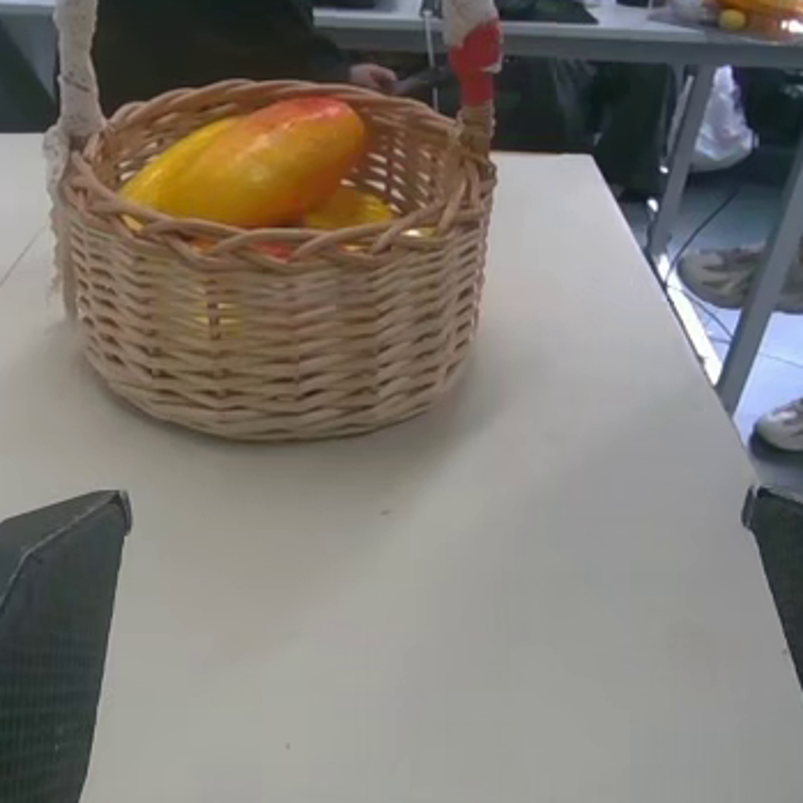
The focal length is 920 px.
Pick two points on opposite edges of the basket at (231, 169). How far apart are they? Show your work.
Real size ≈ 19.4 cm
Opposite edges: (51, 169), (493, 169)
Apparent size = 493 − 51 = 442 px
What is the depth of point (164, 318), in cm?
37.2
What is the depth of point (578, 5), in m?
1.128
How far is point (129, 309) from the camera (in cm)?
38.1
